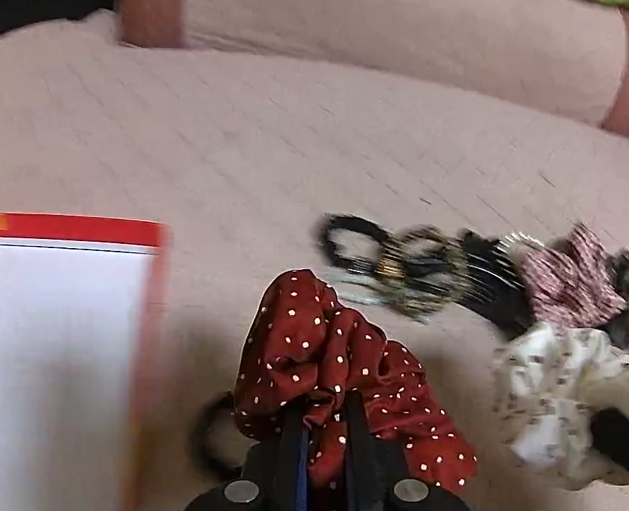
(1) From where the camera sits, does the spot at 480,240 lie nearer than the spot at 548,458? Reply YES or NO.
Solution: NO
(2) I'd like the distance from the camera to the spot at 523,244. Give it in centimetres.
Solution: Roughly 34.8 centimeters
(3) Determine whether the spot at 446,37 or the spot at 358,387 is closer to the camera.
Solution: The spot at 358,387
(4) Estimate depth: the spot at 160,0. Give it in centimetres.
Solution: Roughly 43.8 centimeters
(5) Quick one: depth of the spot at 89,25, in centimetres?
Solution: Roughly 46.3 centimeters
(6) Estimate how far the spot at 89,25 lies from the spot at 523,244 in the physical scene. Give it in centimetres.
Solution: Roughly 57.7 centimeters
